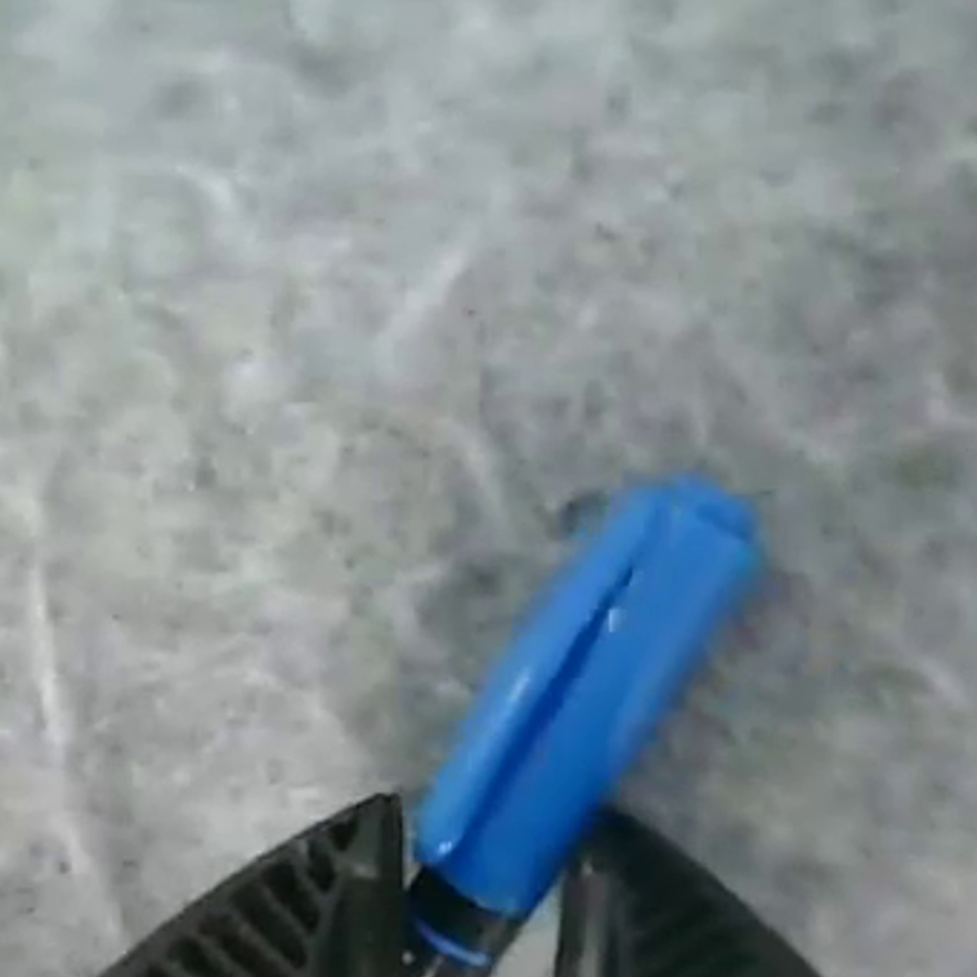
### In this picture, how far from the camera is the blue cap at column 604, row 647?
Looks like 11.3 centimeters.

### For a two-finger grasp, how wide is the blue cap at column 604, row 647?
Roughly 1.4 centimeters.

